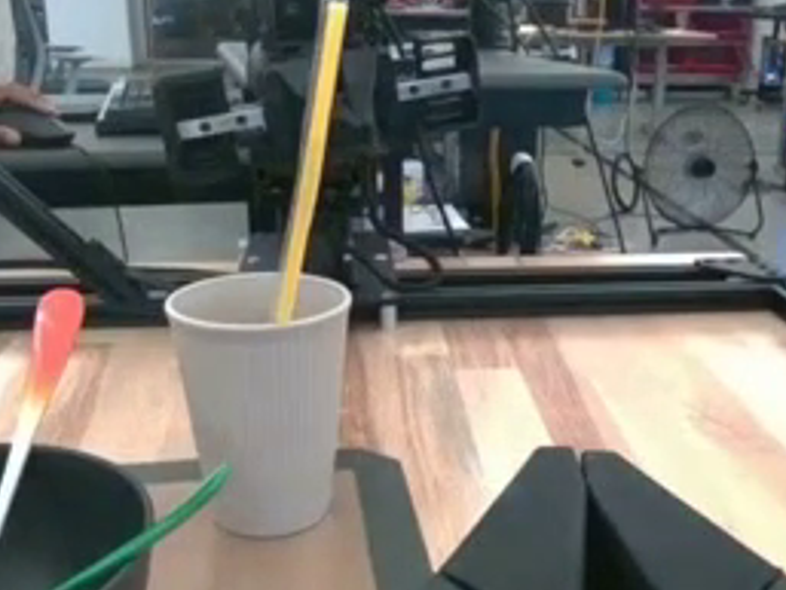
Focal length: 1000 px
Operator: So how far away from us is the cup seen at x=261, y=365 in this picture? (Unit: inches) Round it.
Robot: 16 in
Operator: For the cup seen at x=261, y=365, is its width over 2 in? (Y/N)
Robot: Y
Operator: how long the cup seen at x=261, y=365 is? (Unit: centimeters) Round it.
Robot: 12 cm
